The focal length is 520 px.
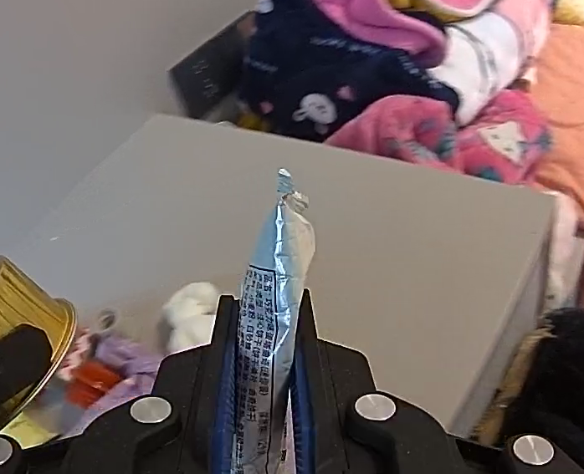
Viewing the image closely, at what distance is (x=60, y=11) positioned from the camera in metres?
0.498

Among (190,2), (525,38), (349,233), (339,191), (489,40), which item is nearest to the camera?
(349,233)

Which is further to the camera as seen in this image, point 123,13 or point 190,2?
point 190,2

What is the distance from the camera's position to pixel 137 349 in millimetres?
359

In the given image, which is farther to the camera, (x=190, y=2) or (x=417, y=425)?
(x=190, y=2)

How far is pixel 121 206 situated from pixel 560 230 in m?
0.569

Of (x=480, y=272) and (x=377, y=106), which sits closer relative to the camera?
(x=480, y=272)

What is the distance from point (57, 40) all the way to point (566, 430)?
0.692 m

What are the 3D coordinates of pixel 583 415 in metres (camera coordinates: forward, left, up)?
(0.422, -0.284, -0.181)

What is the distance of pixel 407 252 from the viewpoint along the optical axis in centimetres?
36.4

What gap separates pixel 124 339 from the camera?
1.193 ft

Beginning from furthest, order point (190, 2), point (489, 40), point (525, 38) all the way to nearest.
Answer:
point (525, 38) > point (489, 40) > point (190, 2)

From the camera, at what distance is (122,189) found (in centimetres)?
54.1

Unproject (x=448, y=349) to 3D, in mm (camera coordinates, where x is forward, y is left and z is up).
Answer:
(301, -96, -71)

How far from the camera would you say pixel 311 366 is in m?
0.094

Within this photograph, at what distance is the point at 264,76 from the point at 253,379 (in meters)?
0.593

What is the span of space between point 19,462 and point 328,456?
0.046 meters

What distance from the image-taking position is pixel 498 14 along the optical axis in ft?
2.420

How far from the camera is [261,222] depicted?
436mm

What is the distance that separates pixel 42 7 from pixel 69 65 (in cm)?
7.8

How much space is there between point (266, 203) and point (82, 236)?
0.204 m

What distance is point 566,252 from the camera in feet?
2.129

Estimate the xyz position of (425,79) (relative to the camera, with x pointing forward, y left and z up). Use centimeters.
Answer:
(54.8, -15.3, 17.5)
